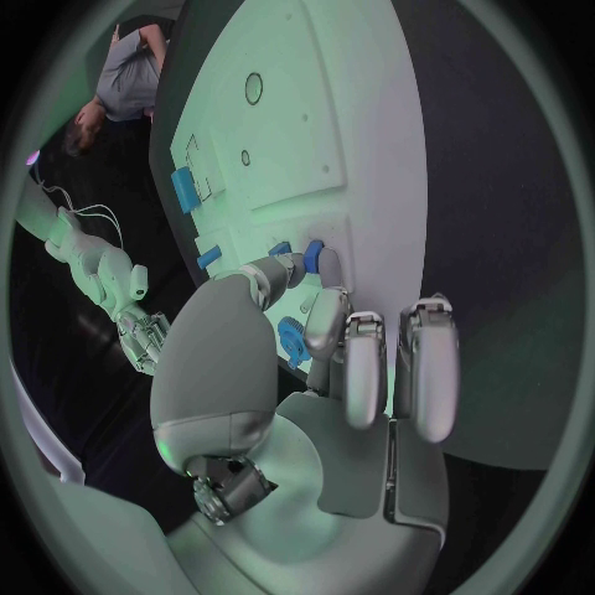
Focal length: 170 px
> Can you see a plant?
no
